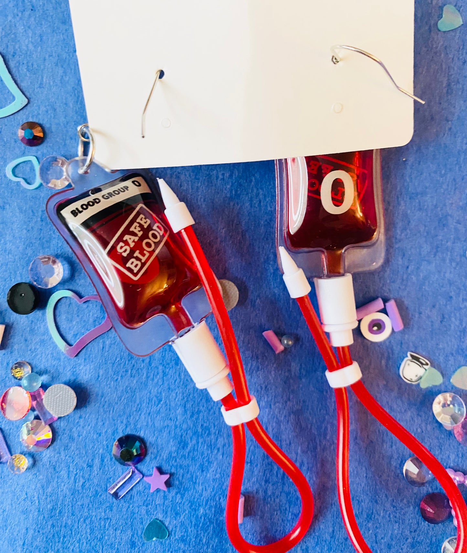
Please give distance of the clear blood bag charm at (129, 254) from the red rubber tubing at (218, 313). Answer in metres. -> 0.018 m.
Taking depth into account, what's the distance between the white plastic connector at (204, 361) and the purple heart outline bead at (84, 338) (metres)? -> 0.026 m.
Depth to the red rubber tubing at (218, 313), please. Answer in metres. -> 0.099 m.
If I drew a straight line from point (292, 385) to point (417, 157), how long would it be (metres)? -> 0.049 m.
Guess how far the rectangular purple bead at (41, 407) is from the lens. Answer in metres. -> 0.112 m.
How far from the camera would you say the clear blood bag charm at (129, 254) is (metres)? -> 0.099 m.
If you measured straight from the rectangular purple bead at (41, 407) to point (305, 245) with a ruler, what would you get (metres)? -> 0.059 m.
